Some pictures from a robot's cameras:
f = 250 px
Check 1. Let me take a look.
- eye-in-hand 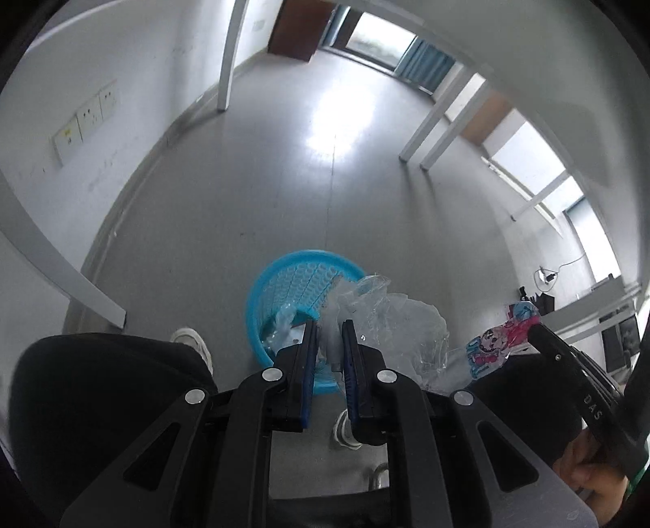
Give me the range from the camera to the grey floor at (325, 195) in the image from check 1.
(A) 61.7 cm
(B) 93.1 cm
(B) 93.1 cm
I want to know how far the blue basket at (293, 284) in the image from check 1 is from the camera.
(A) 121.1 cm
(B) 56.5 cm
(B) 56.5 cm
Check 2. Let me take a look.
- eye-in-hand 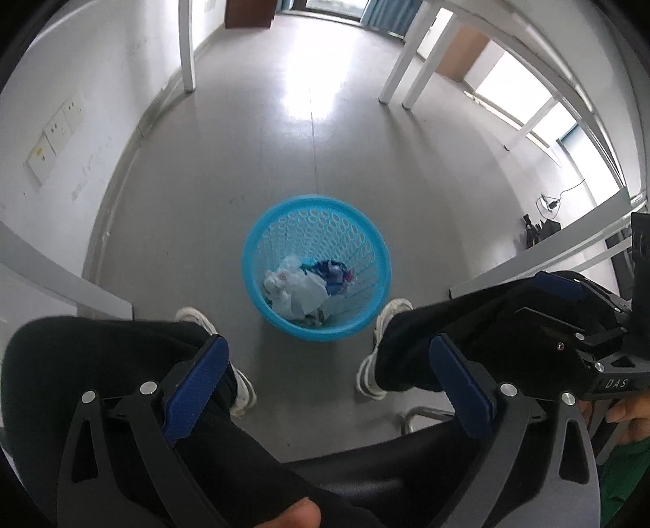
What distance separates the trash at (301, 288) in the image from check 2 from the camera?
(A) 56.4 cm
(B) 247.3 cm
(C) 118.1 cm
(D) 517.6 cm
(A) 56.4 cm
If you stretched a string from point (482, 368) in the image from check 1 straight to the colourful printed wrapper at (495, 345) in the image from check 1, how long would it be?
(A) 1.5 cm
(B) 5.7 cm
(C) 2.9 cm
(C) 2.9 cm
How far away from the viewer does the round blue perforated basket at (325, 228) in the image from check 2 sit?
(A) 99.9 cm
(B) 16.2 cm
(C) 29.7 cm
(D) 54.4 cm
(D) 54.4 cm
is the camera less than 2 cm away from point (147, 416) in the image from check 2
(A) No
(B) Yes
(A) No
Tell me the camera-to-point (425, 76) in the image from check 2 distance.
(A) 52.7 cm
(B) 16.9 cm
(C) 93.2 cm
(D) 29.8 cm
(C) 93.2 cm
